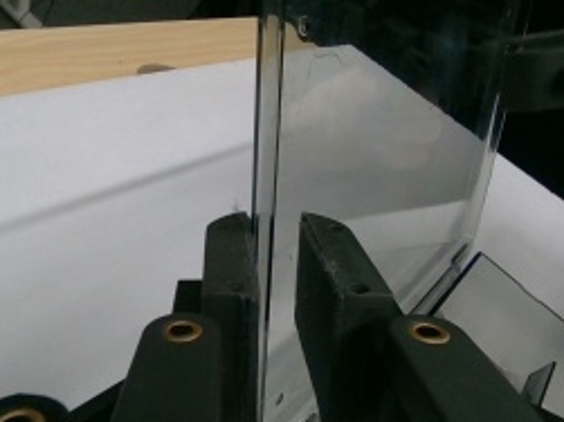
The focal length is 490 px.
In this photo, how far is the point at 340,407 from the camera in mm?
81

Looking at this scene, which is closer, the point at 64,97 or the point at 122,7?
the point at 64,97

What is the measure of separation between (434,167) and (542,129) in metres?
0.42

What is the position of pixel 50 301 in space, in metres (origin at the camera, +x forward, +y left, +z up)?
(0.181, 0.090, -0.036)

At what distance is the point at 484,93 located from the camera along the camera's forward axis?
209 millimetres

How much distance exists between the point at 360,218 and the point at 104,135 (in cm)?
16.3

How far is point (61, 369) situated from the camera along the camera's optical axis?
16.5cm

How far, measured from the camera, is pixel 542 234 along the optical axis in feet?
1.34

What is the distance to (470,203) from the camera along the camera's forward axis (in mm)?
245

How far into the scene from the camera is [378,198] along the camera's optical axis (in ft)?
0.58

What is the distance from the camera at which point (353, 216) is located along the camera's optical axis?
6.61 inches

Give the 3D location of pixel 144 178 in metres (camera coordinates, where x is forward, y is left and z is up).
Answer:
(0.255, 0.073, 0.017)

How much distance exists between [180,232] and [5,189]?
3.26 inches

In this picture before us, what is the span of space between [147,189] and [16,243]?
74mm

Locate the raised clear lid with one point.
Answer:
[385, 135]

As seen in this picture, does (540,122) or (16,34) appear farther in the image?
(540,122)

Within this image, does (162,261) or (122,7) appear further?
(122,7)

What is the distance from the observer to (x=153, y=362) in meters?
0.06
